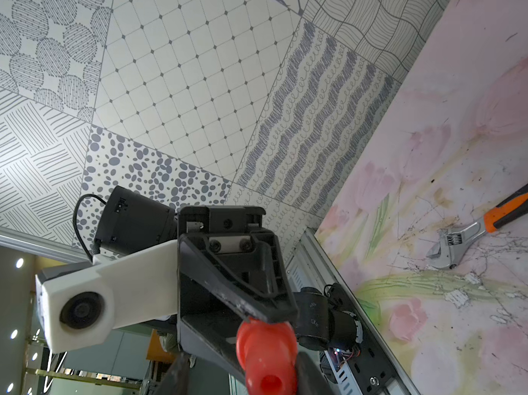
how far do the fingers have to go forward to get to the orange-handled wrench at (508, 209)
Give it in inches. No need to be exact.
Approx. 9 in
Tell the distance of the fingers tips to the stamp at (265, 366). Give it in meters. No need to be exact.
Approx. 0.01 m
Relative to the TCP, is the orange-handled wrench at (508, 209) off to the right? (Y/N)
Y
